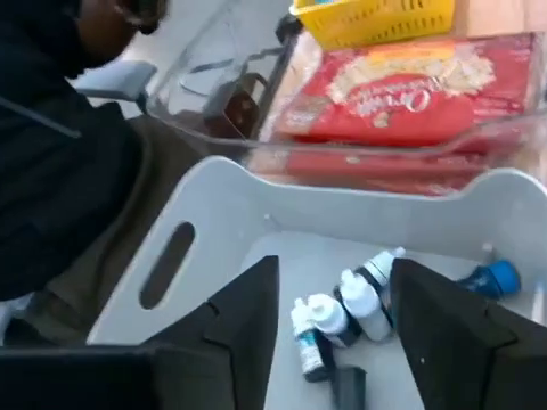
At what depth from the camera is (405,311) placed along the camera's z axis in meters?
0.09

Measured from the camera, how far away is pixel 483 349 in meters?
0.06

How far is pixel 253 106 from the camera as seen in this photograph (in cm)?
35.2

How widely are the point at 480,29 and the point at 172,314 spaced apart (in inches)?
13.06

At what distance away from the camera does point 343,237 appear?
25.0cm

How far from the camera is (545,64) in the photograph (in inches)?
9.78

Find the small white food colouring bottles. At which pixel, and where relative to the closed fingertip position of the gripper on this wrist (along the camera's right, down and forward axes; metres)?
(362, 293), offset (0.028, 0.027, 0.079)

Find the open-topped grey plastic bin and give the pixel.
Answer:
[467, 216]

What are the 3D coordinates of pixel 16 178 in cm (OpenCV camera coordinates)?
(-25.9, -2.7, 38.8)

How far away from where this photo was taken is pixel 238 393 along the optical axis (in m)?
0.06

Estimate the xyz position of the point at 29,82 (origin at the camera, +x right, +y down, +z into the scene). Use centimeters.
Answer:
(-25.6, -12.9, 40.1)

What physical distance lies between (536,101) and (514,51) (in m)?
0.04

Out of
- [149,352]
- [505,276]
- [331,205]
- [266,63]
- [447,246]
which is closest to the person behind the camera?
[149,352]

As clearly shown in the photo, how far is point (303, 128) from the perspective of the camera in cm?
27.4

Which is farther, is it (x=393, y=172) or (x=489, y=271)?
(x=393, y=172)

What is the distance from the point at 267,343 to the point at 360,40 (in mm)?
336

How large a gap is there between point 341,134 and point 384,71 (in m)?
0.06

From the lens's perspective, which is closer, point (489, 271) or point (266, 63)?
point (489, 271)

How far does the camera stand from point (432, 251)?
21.6 centimetres
